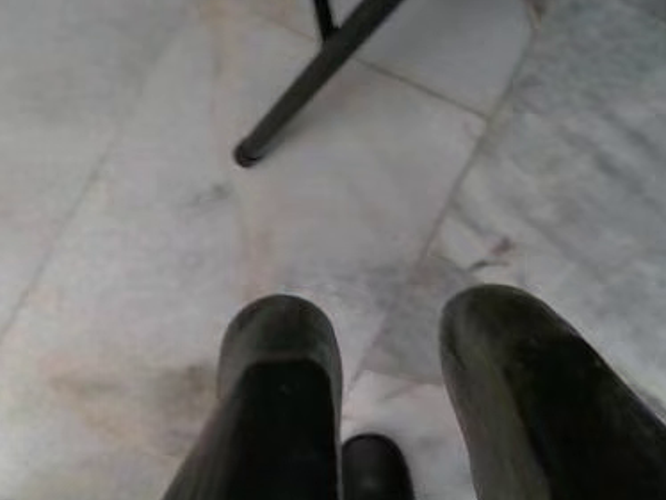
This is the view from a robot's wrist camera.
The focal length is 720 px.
1. What depth does the camera see pixel (604, 310) at?
Approximately 64.8 centimeters.
2. Determine the distance from the floor seen at (11, 242) to pixel (162, 6).
Approximately 27.5 centimeters.
3. From where this photo was taken, how far away is pixel (95, 317)?
Approximately 67.2 centimeters.
4. Need depth of the floor seen at (11, 242) from the camera.
Approximately 69.1 centimeters.
5. Tell me the distance from the viewpoint to pixel (255, 248).
Approximately 67.3 centimeters.
6. Estimate how far from the lens pixel (162, 6) is.
Approximately 72.2 centimeters.
7. Find the depth of pixel (198, 72).
Approximately 70.8 centimeters.
